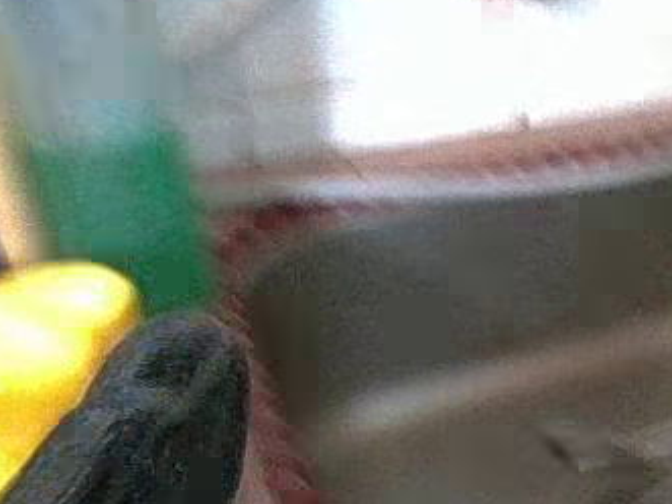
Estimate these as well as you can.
Pixel (246, 212) is how far from the camera? Answer in a sentence.
It's about 46.3 centimeters away.
how far away is pixel (222, 129) from the camera in this shot
Tell me briefly.
Approximately 51.1 centimeters.
How far back from the lens is pixel (646, 177)? Answer in a sentence.
The depth is 49.9 centimeters.
how far away is pixel (222, 129) from pixel (45, 141)
Tell me briefly.
Best guess: 20.1 centimeters.
Give me the depth of pixel (45, 141). Tell me briefly.
31.6 centimeters from the camera.
